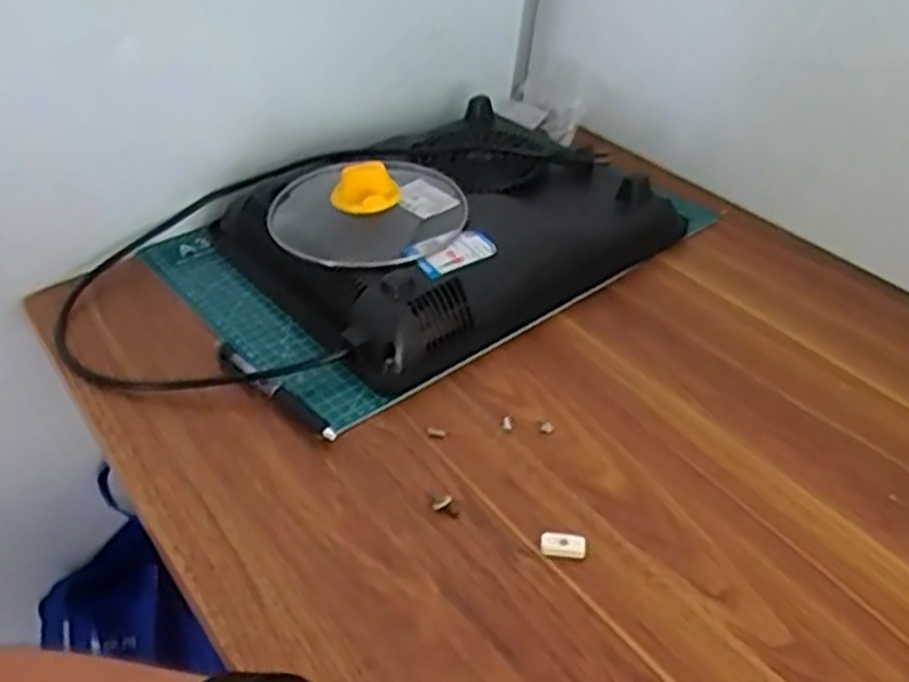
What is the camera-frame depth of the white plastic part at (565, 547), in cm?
49.3
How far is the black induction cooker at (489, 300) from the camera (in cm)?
73.7
